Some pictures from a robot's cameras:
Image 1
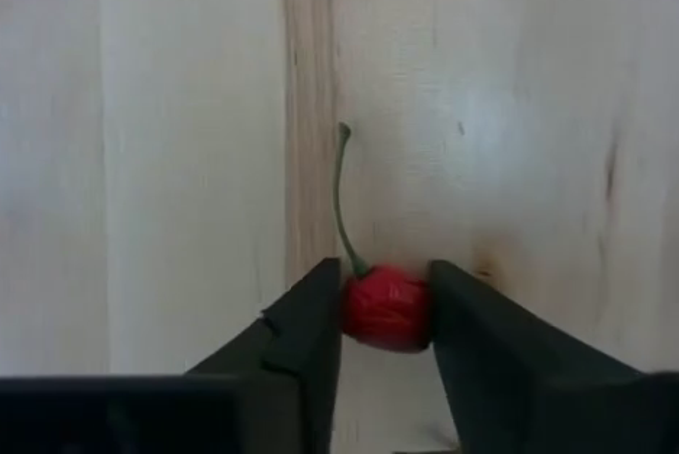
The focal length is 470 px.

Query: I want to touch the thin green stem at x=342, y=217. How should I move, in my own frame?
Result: Left 0.4 in / up 0.5 in / forward 0.5 in.
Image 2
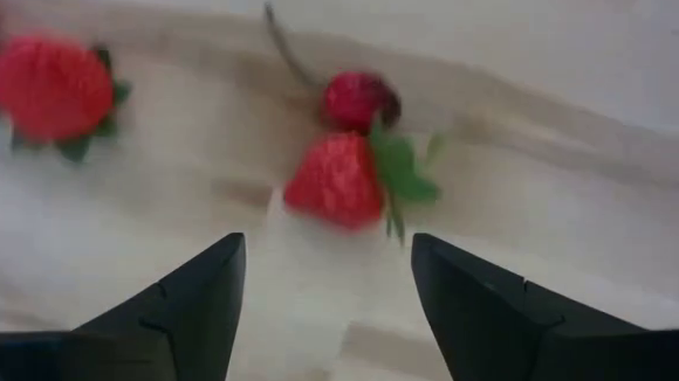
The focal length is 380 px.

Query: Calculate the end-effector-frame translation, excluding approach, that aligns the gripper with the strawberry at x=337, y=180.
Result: Left 0.0 in / up 0.6 in.
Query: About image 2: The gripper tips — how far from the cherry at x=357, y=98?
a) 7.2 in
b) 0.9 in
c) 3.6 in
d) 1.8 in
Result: d)
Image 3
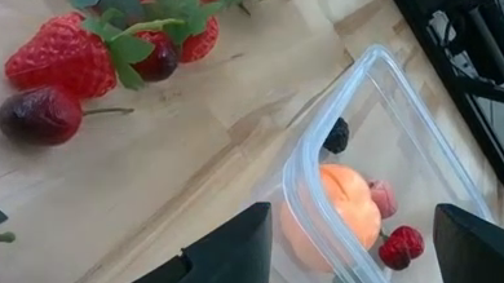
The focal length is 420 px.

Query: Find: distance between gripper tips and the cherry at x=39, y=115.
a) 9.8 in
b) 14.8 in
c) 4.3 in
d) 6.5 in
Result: c)
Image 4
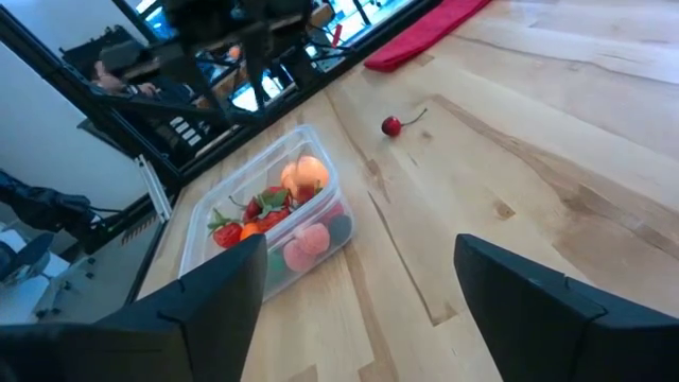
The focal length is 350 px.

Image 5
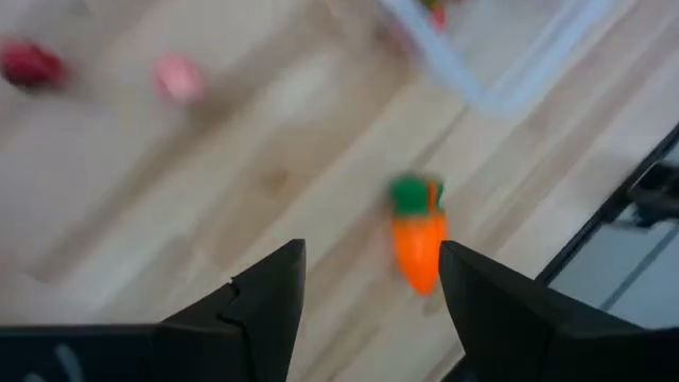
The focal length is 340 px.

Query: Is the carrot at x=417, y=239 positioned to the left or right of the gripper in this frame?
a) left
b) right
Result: b)
